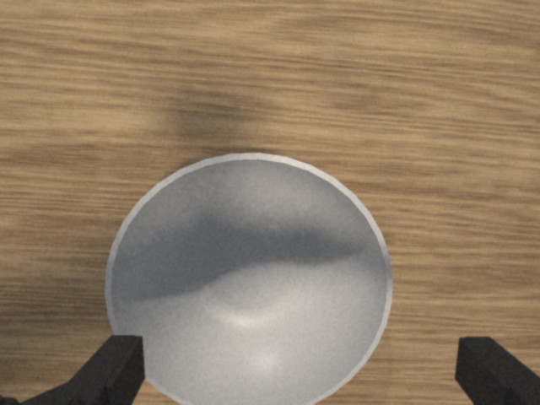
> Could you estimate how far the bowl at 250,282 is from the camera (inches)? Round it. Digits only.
9
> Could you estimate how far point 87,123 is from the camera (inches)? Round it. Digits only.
8
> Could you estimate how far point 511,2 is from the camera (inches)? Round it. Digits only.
8
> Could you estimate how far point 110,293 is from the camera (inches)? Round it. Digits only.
7
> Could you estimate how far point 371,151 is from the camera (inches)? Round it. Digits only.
9
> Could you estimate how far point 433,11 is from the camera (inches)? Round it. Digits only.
8
